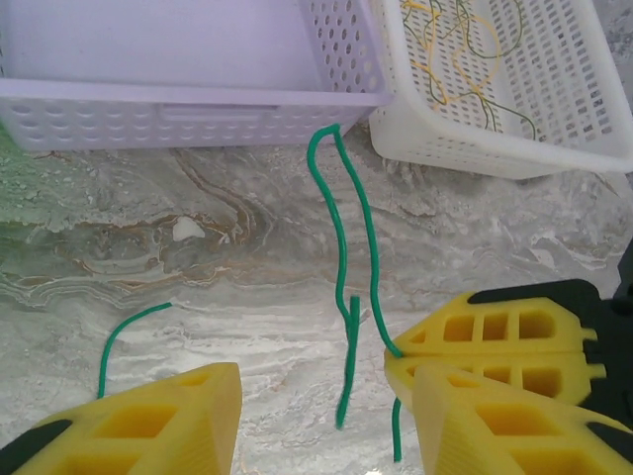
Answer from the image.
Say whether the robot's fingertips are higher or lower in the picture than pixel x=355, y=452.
Higher
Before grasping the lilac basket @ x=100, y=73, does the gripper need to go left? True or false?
True
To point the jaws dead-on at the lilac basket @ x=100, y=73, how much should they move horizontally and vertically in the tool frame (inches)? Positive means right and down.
-6.6, -2.3
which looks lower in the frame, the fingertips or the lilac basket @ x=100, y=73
The fingertips
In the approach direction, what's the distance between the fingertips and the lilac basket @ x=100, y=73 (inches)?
9.3
